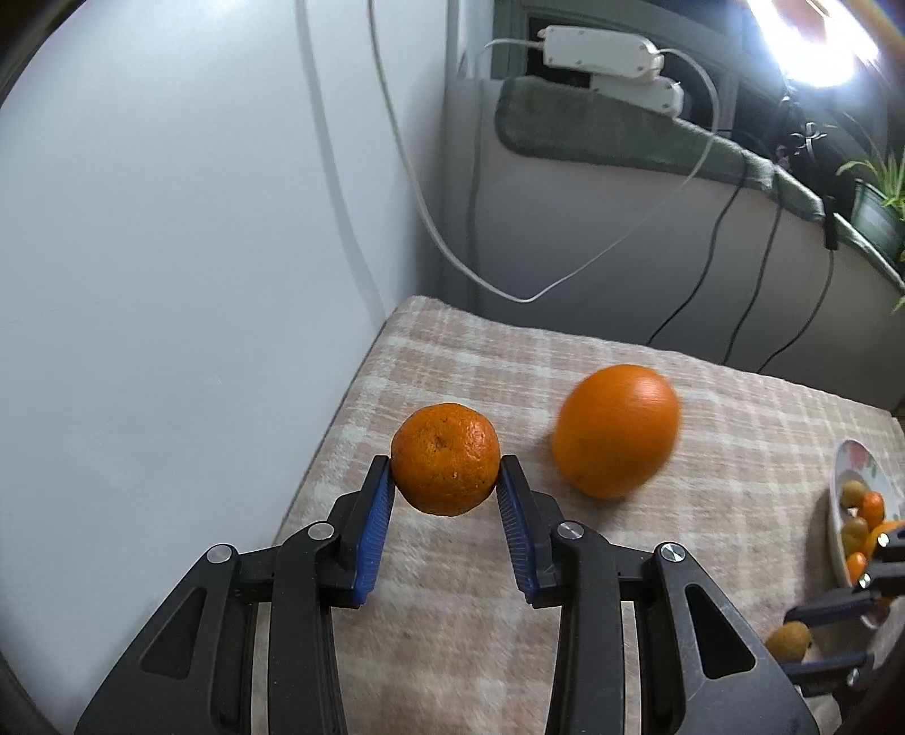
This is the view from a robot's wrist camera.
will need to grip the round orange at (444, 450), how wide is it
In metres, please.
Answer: 0.036 metres
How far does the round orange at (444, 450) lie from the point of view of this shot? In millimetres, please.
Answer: 105 millimetres
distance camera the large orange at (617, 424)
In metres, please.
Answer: 0.138 metres
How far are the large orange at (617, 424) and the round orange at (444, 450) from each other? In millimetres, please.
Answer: 82 millimetres
